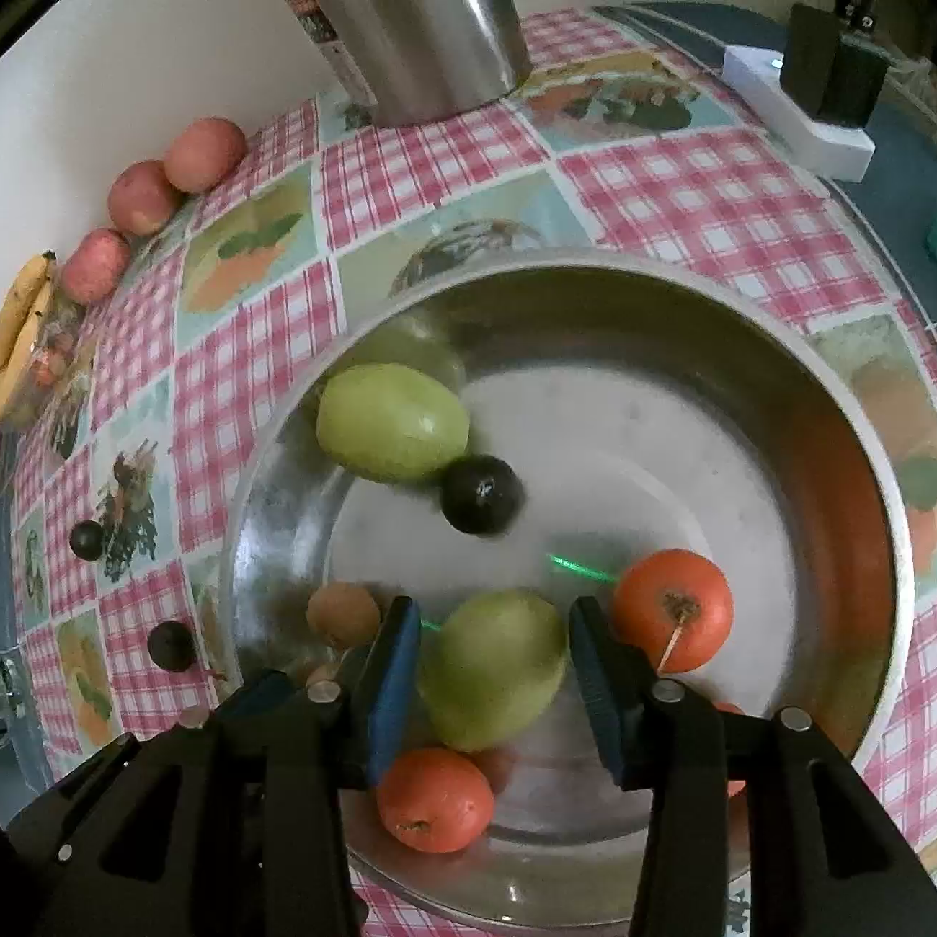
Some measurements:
1. please estimate depth for the green fruit at (386, 421)
(in cm)
13.0 cm.
2. In the real world, how wide is the green fruit at (386, 421) in cm?
5.0 cm.
3. Depth reading at the steel bowl in cm?
14.5 cm.
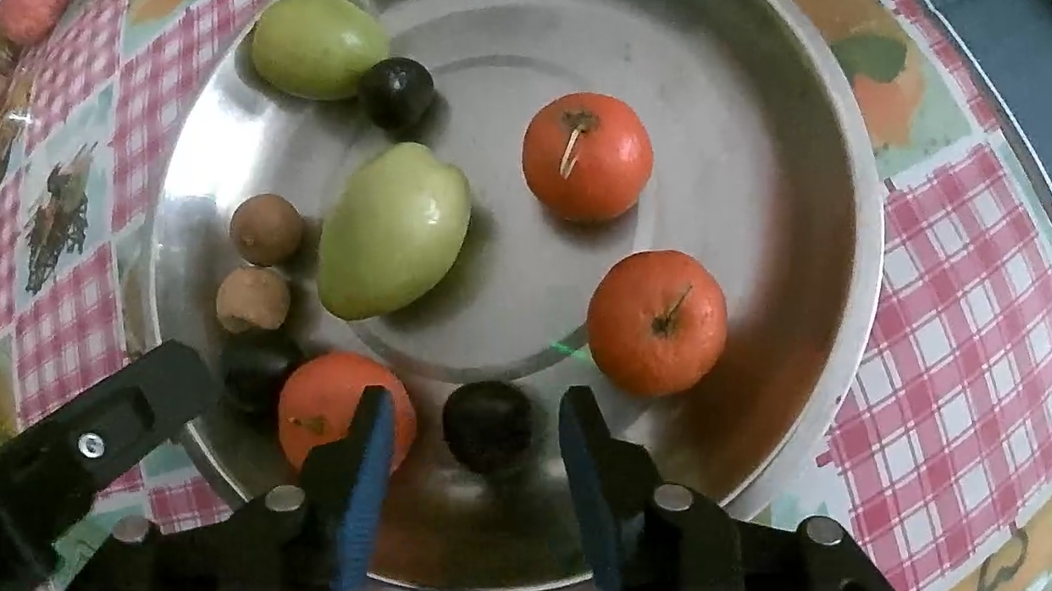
4. please estimate depth for the green fruit at (397, 226)
(in cm)
13.5 cm.
